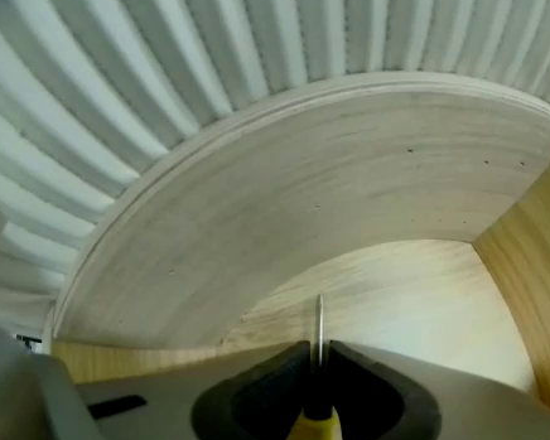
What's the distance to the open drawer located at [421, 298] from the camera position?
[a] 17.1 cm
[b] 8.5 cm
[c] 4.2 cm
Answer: b
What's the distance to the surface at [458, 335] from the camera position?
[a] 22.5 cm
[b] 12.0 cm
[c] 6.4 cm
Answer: c
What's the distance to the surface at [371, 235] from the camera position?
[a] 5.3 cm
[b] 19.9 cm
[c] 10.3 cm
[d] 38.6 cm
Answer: c
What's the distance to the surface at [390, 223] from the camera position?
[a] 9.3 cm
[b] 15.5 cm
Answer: a
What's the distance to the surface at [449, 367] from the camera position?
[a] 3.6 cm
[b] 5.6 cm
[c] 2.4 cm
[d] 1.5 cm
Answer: b
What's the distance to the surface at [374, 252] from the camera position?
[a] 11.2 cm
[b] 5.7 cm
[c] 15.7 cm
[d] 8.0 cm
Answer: a
